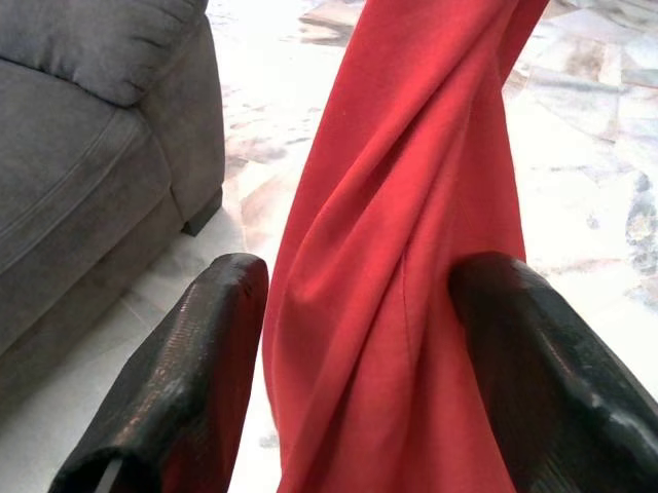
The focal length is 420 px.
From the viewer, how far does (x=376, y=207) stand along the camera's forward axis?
8.3 centimetres

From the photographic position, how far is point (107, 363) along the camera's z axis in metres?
0.838

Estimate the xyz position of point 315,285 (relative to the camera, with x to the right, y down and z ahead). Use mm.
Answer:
(-4, 9, 94)

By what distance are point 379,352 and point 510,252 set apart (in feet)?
0.145

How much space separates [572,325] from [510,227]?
4.1 cm

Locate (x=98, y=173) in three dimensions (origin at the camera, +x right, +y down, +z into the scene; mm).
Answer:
(-351, -110, 625)

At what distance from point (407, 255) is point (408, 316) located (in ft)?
0.040

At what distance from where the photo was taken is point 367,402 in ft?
0.295

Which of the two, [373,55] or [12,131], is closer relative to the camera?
[373,55]

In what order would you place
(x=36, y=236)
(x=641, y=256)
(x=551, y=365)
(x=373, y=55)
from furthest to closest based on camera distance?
(x=641, y=256) → (x=36, y=236) → (x=373, y=55) → (x=551, y=365)

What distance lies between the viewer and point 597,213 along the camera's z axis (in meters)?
1.088

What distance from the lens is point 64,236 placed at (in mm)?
606

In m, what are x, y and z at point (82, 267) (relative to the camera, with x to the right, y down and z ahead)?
(-0.395, 0.034, 0.660)

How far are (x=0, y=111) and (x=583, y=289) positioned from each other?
114.2 cm

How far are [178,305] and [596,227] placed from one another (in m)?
1.210

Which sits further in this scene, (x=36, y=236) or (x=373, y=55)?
(x=36, y=236)

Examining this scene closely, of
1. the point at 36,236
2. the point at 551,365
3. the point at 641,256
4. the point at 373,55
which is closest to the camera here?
the point at 551,365

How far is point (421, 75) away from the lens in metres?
0.080

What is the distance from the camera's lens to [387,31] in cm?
8.3

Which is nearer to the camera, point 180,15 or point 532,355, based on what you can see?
point 532,355

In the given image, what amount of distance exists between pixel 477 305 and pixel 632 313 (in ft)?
3.452

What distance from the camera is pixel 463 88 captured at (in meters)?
0.081

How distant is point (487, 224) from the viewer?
101mm
